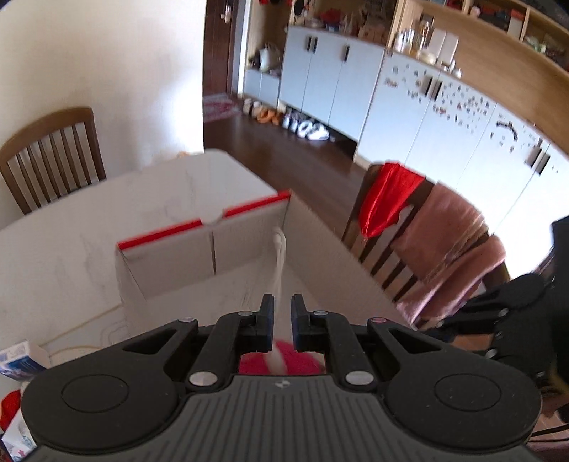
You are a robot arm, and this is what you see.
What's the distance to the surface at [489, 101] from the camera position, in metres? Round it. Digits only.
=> 1.05
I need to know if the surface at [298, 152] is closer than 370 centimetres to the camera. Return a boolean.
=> True
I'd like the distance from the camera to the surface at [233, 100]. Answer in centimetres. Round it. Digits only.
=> 275
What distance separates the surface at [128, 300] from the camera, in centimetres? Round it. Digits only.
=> 20
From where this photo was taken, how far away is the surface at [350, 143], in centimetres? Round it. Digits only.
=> 220
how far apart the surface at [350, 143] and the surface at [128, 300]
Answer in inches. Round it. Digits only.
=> 91
